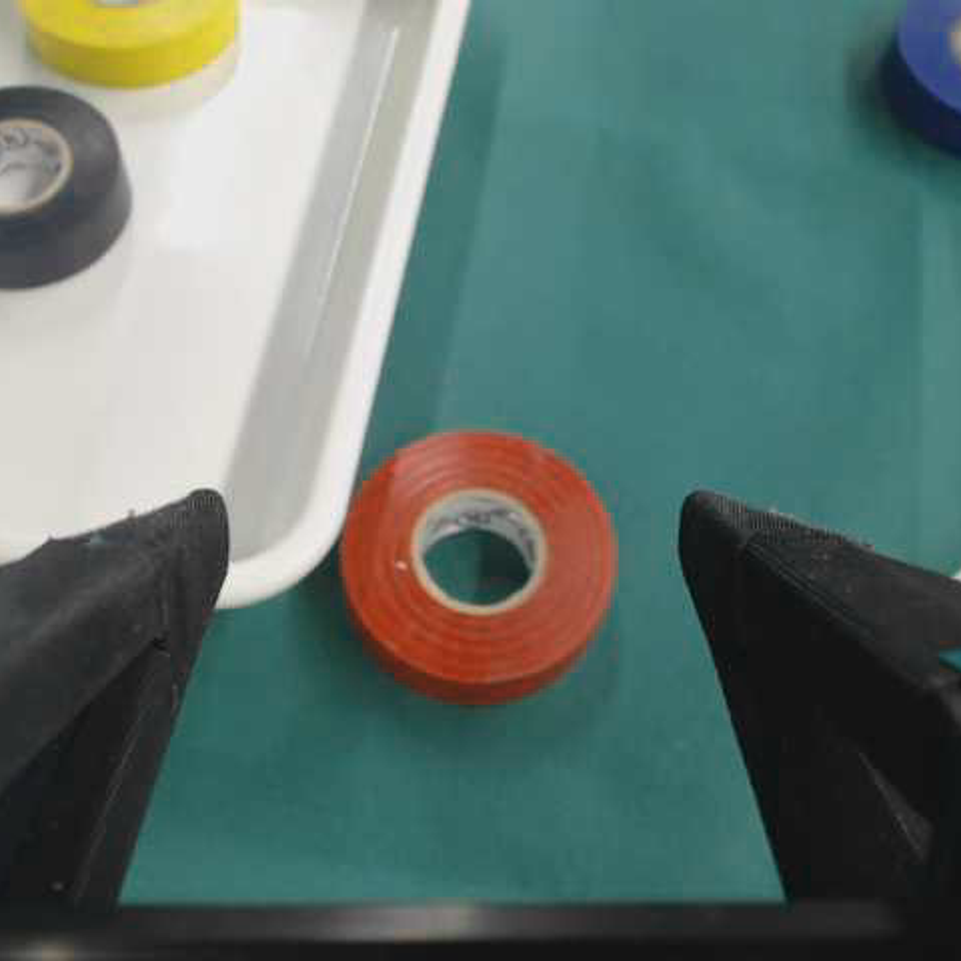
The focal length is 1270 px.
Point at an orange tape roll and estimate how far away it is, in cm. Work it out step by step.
Location: (461, 651)
Edge pixels: (343, 568), (615, 568)
Size in the image = 615 − 343 = 272 px
True size ≈ 7.3 cm
Depth = focal length × true size ÷ size in the image = 1270 × 7.3 ÷ 272 = 34.1 cm
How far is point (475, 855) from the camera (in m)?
0.32
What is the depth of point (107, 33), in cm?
41.9
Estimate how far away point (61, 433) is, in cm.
37.5
